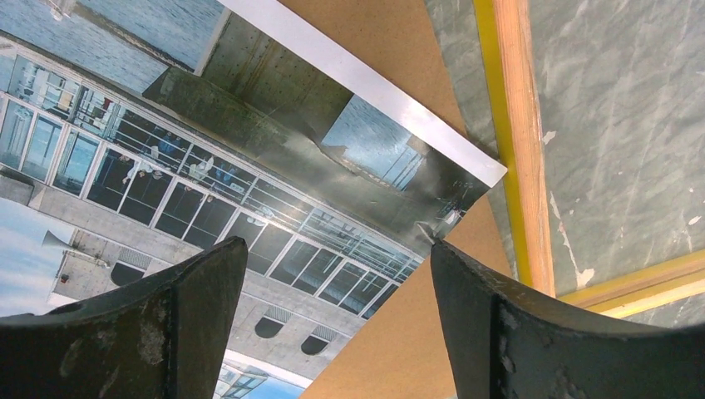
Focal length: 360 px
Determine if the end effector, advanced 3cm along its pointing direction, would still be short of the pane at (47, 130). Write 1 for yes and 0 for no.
1
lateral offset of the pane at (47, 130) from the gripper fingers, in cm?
Left by 14cm.
